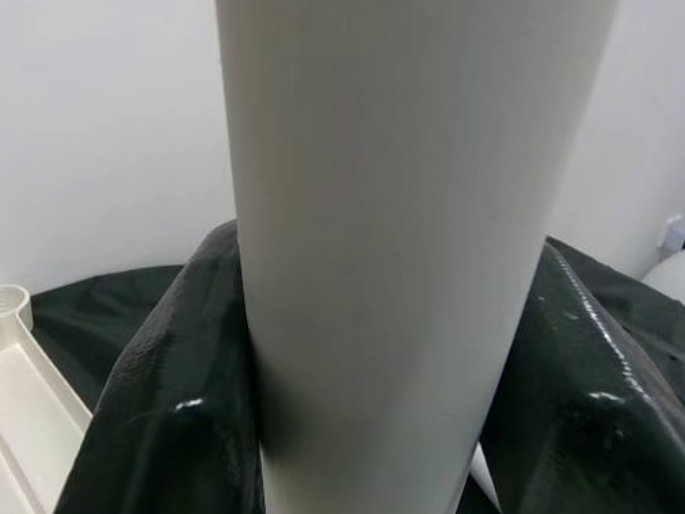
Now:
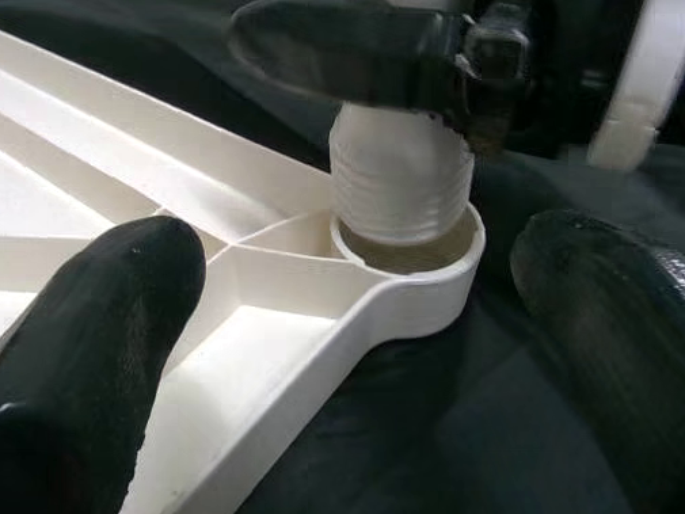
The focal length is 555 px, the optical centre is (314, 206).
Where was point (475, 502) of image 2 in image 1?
out of view
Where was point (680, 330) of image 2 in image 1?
on the gripper
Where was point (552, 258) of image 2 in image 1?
on the gripper
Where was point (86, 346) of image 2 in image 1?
on the gripper
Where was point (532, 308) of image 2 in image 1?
on the gripper
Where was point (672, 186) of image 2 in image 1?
out of view
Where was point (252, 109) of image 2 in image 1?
out of view
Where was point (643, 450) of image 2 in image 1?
on the gripper
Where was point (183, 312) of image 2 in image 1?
on the gripper
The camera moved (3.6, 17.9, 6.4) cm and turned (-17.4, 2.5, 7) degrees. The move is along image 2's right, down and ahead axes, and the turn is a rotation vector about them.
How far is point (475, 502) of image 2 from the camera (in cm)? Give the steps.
Match in image 1: out of view, so can't triangulate
Depth ≈ 13.5 cm
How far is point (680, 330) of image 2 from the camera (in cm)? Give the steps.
Match in image 1: it moves with the camera, so can't triangulate
Depth ≈ 6.2 cm
